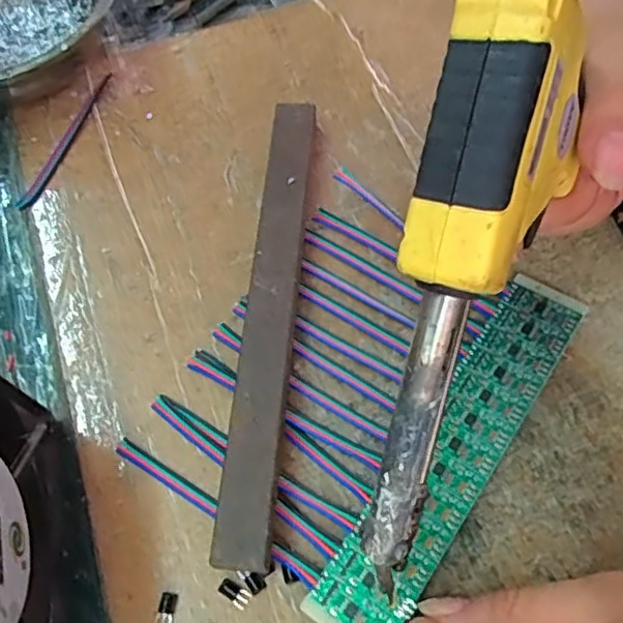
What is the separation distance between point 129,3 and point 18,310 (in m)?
0.206

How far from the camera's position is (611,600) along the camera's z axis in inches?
7.30

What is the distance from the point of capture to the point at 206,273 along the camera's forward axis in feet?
0.958

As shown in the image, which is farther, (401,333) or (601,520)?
(401,333)

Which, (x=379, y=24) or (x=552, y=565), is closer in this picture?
(x=552, y=565)

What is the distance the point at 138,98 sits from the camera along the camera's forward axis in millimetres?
345

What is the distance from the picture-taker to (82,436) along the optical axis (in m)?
0.260

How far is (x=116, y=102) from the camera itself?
1.126 feet

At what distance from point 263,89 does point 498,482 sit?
0.768ft

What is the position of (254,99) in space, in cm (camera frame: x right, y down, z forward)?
(-3.1, -11.4, 34.1)

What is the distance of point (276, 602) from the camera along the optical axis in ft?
0.751

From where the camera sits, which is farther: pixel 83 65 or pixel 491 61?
pixel 83 65

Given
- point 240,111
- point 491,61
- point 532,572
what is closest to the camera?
point 491,61

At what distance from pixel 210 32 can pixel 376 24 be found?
0.095 meters

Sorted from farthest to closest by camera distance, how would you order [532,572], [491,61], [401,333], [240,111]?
[240,111] → [401,333] → [532,572] → [491,61]

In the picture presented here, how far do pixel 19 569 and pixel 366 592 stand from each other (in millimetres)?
117

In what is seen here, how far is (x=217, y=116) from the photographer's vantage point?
33.7 centimetres

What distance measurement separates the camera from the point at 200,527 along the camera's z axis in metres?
0.242

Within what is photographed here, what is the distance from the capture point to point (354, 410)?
0.849 ft

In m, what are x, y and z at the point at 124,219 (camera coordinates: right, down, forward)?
(-0.091, -0.045, 0.307)

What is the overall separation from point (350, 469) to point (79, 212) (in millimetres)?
182

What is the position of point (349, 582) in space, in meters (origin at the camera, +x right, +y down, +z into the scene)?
(0.013, 0.096, 0.225)

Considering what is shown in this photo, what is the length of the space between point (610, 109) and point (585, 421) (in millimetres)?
122
